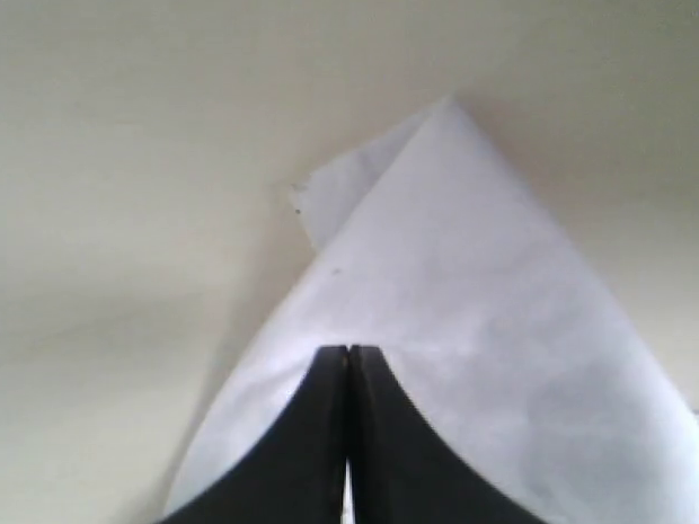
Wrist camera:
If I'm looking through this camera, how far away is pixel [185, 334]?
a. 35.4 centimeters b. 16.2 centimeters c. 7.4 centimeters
b
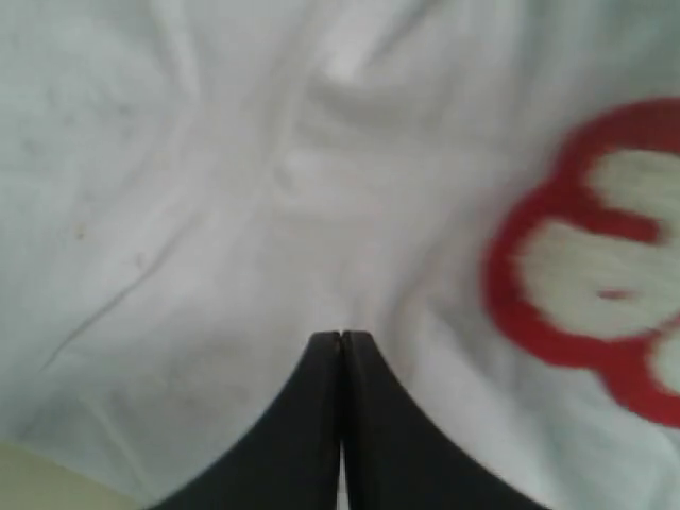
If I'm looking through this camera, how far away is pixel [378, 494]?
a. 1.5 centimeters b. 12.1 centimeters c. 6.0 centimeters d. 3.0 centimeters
c
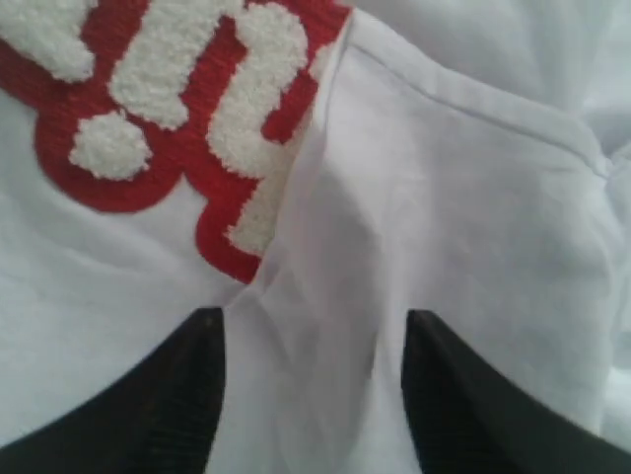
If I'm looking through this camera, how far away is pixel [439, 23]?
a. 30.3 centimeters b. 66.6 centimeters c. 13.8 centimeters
c
